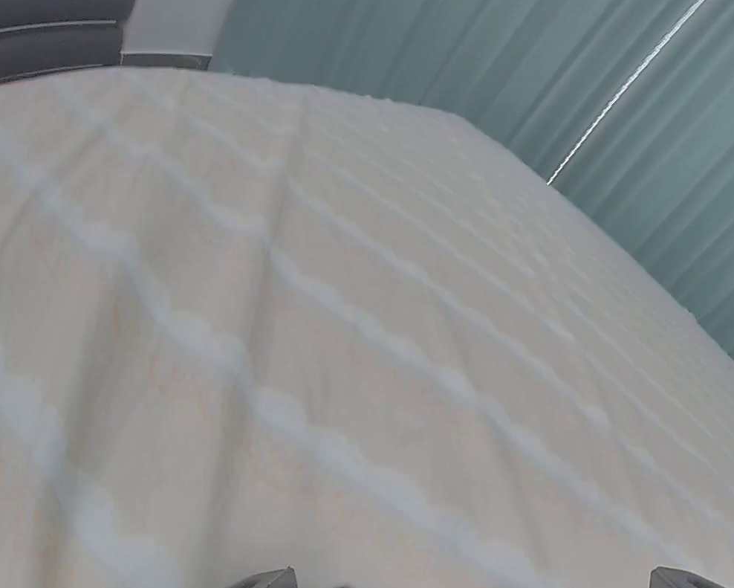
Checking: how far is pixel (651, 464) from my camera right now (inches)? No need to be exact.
9 inches
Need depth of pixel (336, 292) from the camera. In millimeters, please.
230 millimeters
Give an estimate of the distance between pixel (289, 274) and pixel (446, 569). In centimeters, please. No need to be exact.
17 centimeters
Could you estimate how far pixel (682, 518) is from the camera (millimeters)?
192 millimeters
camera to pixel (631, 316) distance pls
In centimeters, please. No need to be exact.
49 centimeters
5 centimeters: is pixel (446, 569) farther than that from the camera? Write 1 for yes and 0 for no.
1
